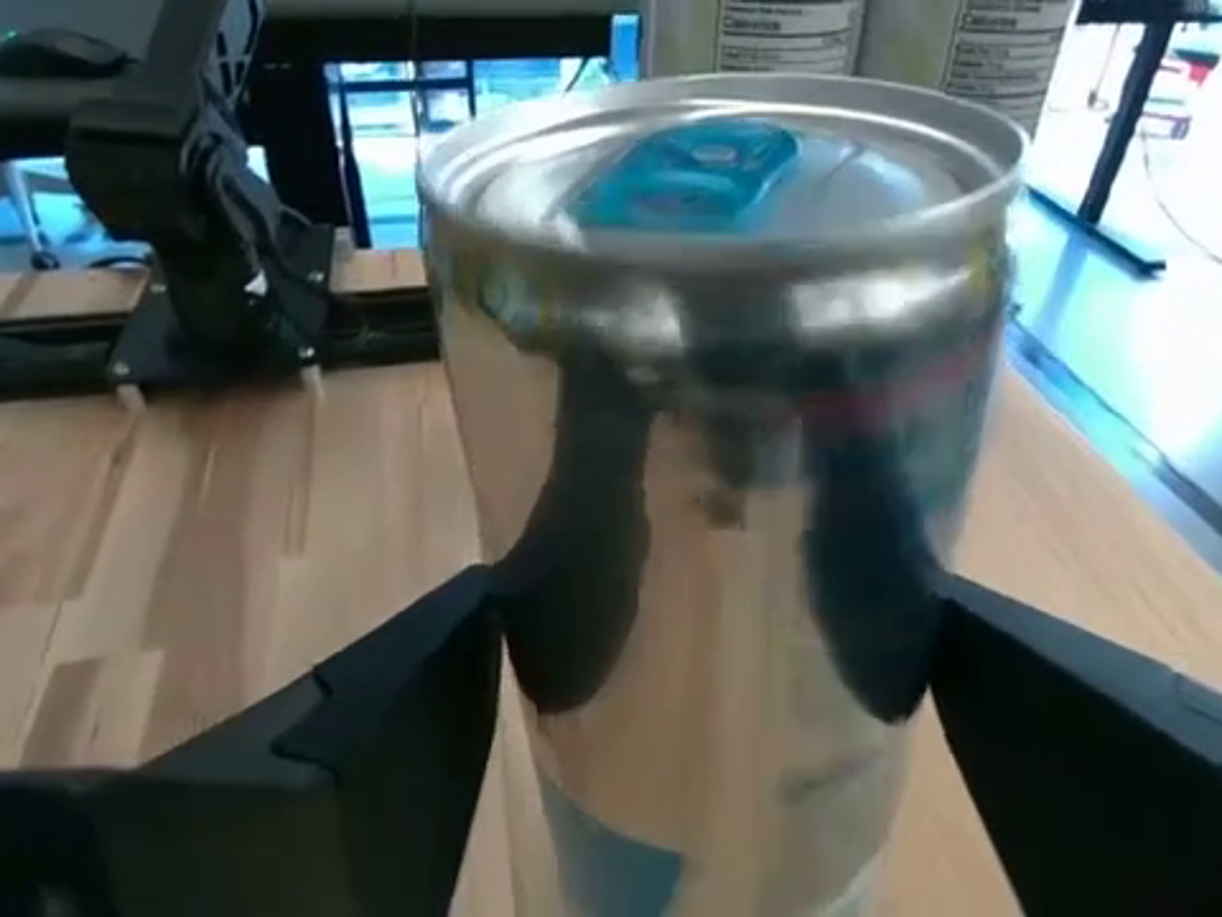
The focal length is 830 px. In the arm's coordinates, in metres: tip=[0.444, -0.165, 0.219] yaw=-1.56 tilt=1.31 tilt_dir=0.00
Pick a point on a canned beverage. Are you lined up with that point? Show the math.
Canned beverage: pixel (716, 240)
Spot straight below the gripper: (735, 597)
Offset right in the picture ≈ -0.009 m
Offset up in the picture ≈ -0.019 m (measured in the arm's xy plane; from this camera angle, the point appears above the landing spot)
Picture right, in the arm's axes = (cos(yaw), sin(yaw)) = (cos(-1.56), sin(-1.56)) = (0.011, -1.000)
Picture up, in the arm's axes = (-sin(yaw), cos(yaw)) = (1.000, 0.011)
Move = offset right · picture right + offset up · picture up = -0.009 · (0.011, -1.000) + (-0.019) · (1.000, 0.011) = (-0.019, 0.009) m
New position = tip + move = (0.444, -0.165) + (-0.019, 0.009) = (0.425, -0.156) m
Distance to move = √((-0.019)² + 0.009²) = 0.021 m
Lined up (within 0.02 m)? 0.021 ≥ 0.02, so no
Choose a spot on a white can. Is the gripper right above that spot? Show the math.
White can: pixel (737, 42)
Spot straight below the gripper: (735, 597)
Offset right in the picture ≈ 0.005 m
Offset up in the picture ≈ 0.133 m
Picture right, in the arm's axes = (cos(yaw), sin(yaw)) = (cos(-1.56), sin(-1.56)) = (0.011, -1.000)
Picture up, in the arm's axes = (-sin(yaw), cos(yaw)) = (1.000, 0.011)
Move = offset right · picture right + offset up · picture up = 0.005 · (0.011, -1.000) + 0.133 · (1.000, 0.011) = (0.133, -0.004) m
New position = tip + move = (0.444, -0.165) + (0.133, -0.004) = (0.577, -0.169) m
Distance to move = √(0.133² + (-0.004)²) = 0.133 m
Lined up (within 0.02 m)? 0.133 ≥ 0.02, so no
